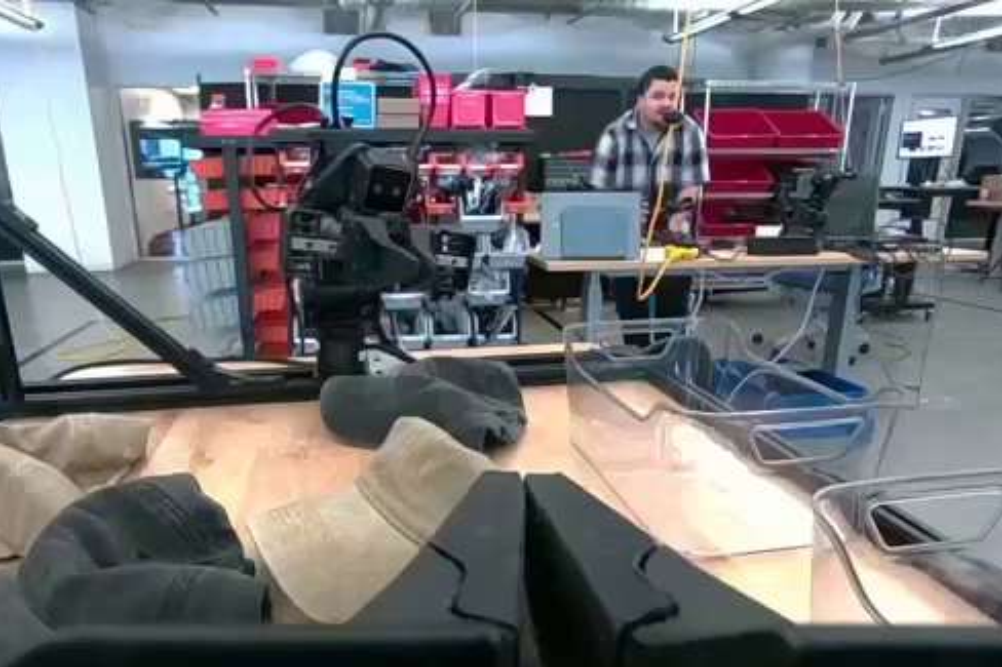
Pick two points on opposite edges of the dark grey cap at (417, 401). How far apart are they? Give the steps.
Physical size ≈ 19.8 cm
Edges: (321, 398), (522, 406)
Size in pixels = sqrt((522 - 321)^2 + (406 - 398)^2) = 201 px
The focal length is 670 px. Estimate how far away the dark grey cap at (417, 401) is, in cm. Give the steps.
Distance from the camera = focal length * physical size / size in pixels = 670 * 19.8 / 201 = 66.0 cm
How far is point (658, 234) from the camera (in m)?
2.684
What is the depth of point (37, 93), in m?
4.321
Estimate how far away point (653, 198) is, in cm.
270.2
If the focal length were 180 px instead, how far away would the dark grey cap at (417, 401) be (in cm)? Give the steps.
Distance from the camera = focal length * physical size / size in pixels = 180 * 19.8 / 201 = 17.7 cm
